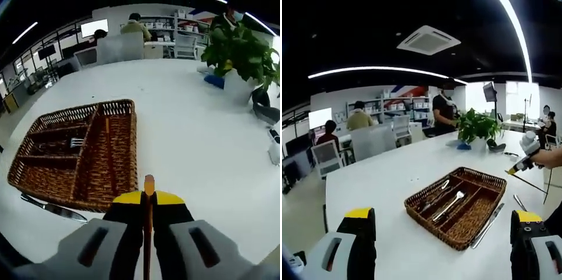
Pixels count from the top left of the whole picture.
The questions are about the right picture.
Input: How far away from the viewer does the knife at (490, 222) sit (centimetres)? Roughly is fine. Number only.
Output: 28
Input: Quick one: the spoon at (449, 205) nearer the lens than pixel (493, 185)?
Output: Yes
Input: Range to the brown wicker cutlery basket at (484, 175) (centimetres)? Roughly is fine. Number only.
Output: 49
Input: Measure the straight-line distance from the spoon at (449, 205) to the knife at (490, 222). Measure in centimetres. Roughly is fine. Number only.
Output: 16
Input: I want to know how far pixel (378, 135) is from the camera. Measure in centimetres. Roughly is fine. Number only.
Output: 121
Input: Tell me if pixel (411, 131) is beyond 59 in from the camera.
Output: Yes
